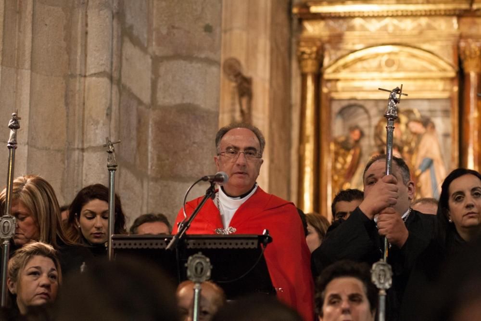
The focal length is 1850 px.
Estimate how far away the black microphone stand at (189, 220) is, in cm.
939.8
